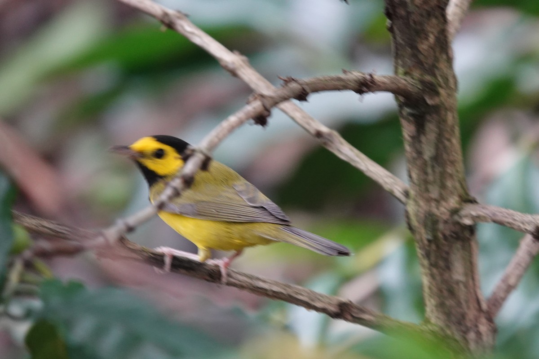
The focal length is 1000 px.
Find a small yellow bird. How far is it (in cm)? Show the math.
Pixel: (216, 206)
Endpoints: (112, 148), (348, 254)
Apparent size = √((348 - 112)² + (254 - 148)²) = 259 px
Real size ≈ 13.9 cm
Distance = focal length × real size / apparent size = 1000 × 13.9 / 259 = 53.7 cm
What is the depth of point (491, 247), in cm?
58.8
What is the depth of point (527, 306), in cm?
55.4
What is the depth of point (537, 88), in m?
0.713
